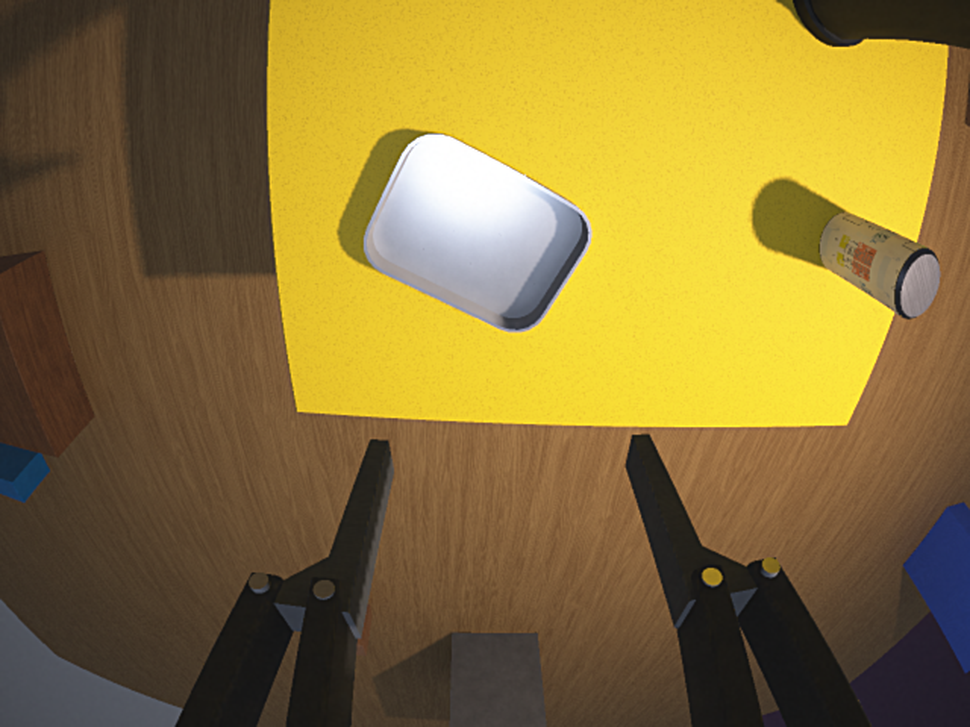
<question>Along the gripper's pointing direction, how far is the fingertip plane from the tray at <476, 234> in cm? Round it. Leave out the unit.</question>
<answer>28</answer>
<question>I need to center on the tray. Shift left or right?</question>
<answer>left</answer>
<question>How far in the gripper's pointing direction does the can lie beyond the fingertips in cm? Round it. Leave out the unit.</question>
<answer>19</answer>
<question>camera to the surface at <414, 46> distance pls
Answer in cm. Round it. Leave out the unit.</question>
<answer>30</answer>
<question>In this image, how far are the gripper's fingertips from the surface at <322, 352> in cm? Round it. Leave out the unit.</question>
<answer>34</answer>
